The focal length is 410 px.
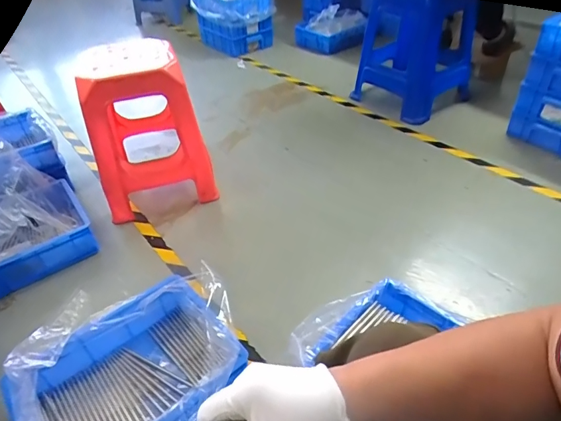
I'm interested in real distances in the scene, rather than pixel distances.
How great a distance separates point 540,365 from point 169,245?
1.16m

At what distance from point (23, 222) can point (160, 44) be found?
0.69 meters

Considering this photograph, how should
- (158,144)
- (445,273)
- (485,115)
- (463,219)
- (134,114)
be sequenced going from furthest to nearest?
1. (158,144)
2. (485,115)
3. (134,114)
4. (463,219)
5. (445,273)

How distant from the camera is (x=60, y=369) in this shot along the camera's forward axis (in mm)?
911

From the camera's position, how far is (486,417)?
13.38 inches

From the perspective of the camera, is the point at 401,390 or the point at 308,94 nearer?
the point at 401,390

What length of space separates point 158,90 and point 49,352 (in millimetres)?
764

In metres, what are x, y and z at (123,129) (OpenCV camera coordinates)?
(-0.633, -0.328, 1.664)

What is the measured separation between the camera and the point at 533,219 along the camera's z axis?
1.26 meters

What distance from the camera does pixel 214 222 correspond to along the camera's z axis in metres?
1.38

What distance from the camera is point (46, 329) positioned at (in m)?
0.89

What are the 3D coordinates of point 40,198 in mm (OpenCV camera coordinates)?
(-759, -39, 1305)

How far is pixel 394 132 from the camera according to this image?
5.915 feet

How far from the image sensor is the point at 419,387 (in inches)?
12.79

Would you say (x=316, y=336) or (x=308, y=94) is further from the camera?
(x=308, y=94)

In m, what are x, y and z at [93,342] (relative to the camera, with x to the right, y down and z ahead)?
(-0.418, 0.294, 0.921)

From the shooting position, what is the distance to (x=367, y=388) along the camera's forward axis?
1.050 feet

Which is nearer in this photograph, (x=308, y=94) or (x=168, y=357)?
(x=168, y=357)

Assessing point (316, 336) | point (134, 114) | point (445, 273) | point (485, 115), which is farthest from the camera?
point (485, 115)

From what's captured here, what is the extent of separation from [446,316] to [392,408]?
2.015 feet

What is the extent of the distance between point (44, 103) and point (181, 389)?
210.1 cm

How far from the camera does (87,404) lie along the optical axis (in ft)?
2.94

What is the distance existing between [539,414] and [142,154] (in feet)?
5.80
